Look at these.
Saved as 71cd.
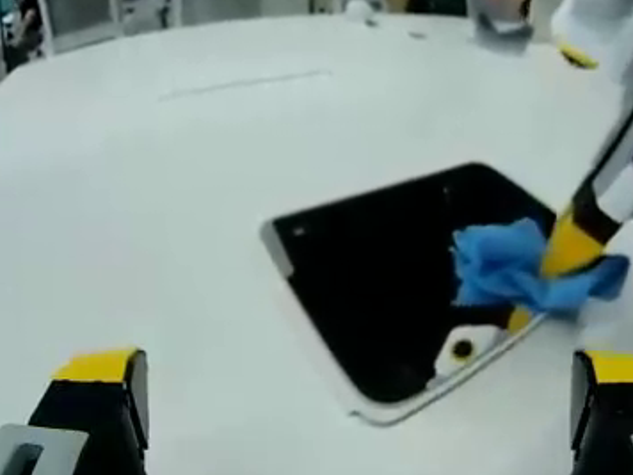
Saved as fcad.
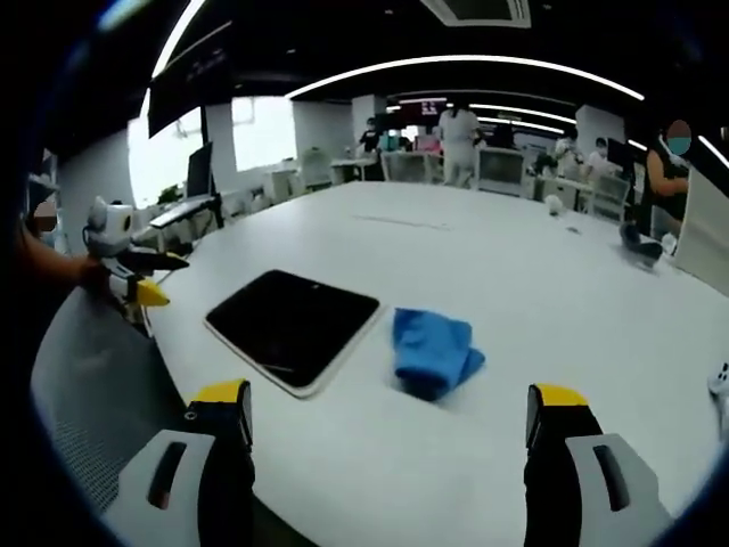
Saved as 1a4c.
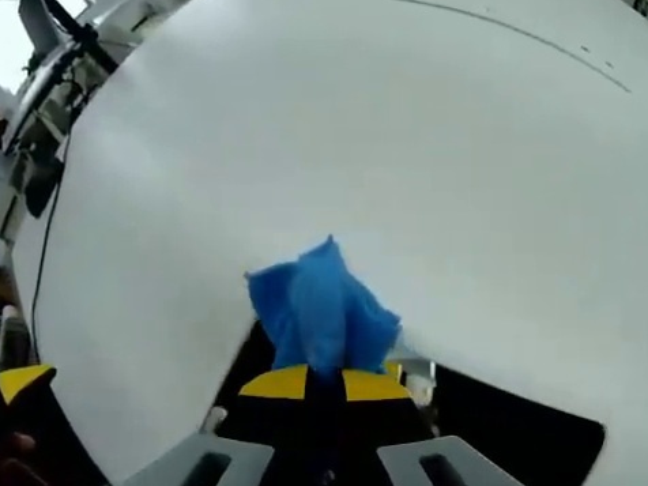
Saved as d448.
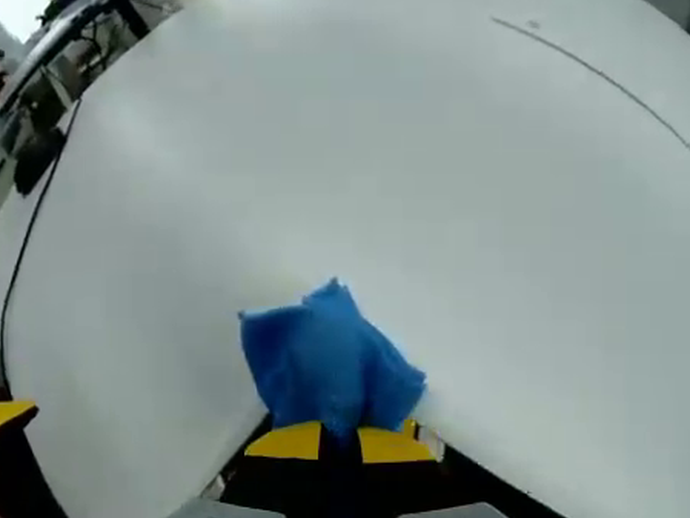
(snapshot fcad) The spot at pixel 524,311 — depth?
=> 284mm.
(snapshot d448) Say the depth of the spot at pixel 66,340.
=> 173mm.
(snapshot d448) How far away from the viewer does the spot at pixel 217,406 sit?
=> 145mm.
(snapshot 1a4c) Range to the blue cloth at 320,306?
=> 117mm.
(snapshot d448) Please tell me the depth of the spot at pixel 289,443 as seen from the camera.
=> 88mm.
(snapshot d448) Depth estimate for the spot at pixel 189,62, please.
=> 275mm.
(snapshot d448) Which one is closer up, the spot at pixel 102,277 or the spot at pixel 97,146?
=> The spot at pixel 102,277.
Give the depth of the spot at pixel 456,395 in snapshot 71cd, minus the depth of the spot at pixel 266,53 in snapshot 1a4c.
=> -62mm.
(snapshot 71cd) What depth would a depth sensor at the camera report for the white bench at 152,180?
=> 328mm.
